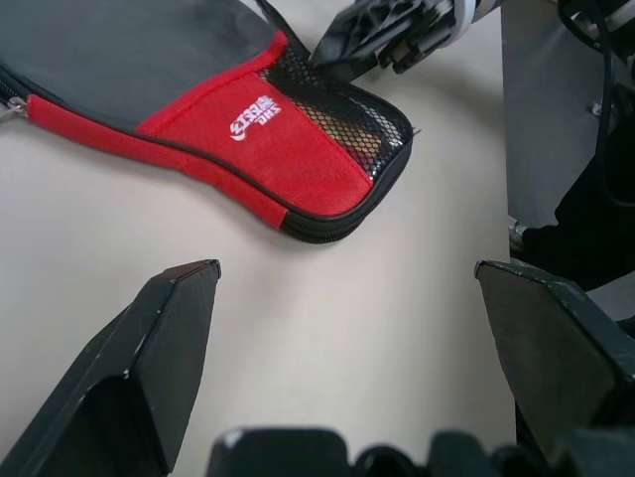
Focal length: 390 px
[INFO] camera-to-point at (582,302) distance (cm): 7.0
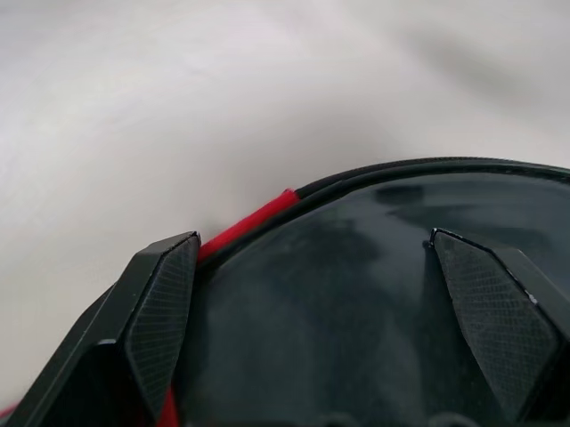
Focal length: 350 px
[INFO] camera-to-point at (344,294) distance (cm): 9.7
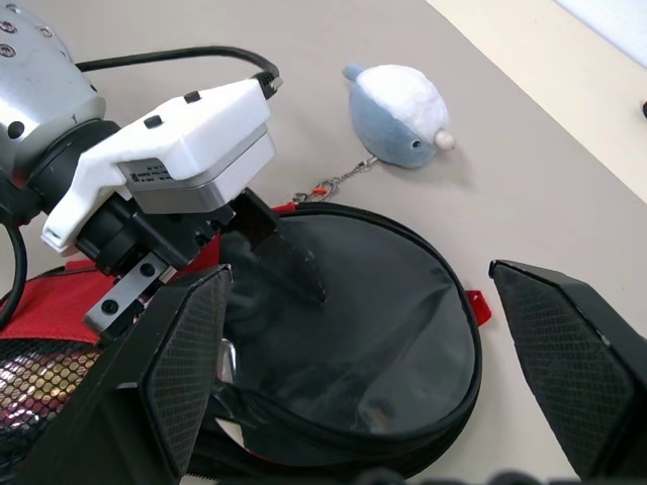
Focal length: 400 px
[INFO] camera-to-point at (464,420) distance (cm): 22.1
